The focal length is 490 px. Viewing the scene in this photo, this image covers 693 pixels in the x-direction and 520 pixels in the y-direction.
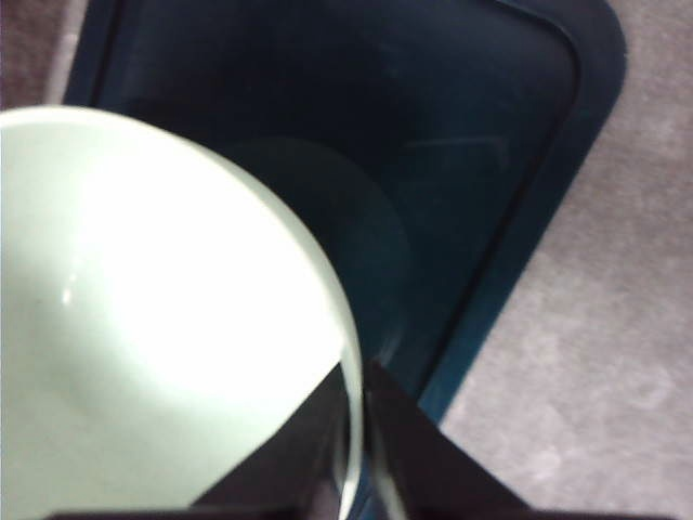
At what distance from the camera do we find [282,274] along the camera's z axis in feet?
0.46

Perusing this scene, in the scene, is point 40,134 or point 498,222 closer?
point 40,134

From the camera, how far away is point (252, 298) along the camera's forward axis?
0.485 feet

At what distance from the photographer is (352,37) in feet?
0.48

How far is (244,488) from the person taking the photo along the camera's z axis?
71mm

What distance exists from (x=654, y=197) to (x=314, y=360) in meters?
0.11

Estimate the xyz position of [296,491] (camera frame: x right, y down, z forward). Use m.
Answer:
(-0.009, 0.033, 0.070)

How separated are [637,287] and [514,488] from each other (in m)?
0.08

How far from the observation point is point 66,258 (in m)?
0.15

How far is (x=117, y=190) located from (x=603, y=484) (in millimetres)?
175

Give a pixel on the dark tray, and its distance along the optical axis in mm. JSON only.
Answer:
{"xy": [466, 163], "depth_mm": 146}

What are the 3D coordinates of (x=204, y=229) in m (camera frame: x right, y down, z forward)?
(-0.044, -0.009, 0.142)

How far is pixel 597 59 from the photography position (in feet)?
0.43

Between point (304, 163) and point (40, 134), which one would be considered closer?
point (40, 134)

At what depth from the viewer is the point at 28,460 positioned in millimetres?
145

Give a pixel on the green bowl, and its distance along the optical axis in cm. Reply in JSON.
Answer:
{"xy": [142, 326], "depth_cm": 16.0}

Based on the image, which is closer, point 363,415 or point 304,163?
point 363,415

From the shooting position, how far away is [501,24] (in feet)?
0.45

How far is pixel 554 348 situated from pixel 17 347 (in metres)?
0.17
